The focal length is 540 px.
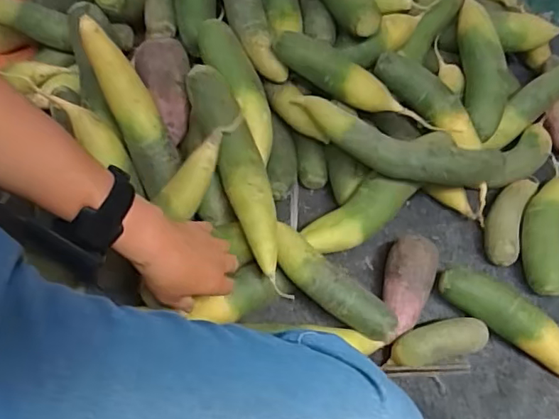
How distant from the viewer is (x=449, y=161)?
665 mm

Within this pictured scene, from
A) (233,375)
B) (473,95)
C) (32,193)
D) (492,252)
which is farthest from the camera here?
(473,95)

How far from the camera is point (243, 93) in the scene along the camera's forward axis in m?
0.719

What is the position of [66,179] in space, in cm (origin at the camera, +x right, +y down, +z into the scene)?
(-15.6, -2.1, 40.8)

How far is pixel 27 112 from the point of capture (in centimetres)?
38.9

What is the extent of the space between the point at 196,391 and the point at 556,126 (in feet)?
2.513

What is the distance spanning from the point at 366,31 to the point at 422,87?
112 mm

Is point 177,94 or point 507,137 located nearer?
point 177,94

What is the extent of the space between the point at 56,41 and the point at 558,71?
0.762 metres

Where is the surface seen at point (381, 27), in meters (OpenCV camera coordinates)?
(0.153, -0.268, 0.800)

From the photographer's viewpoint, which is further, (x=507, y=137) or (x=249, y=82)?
(x=507, y=137)

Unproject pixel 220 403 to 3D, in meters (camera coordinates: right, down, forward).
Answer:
(-0.022, 0.074, 0.201)

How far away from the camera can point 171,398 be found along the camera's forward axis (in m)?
0.209

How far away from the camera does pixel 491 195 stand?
2.599 feet

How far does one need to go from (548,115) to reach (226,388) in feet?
2.505

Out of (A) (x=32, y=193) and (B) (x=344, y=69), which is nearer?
(A) (x=32, y=193)

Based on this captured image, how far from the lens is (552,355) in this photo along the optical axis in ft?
2.039

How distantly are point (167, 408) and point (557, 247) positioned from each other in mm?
627

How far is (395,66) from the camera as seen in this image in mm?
790

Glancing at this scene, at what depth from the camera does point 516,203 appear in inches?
29.24

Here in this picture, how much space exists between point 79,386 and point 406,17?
745mm

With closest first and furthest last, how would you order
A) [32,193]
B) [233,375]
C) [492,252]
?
[233,375] → [32,193] → [492,252]

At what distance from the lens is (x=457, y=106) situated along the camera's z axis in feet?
2.481
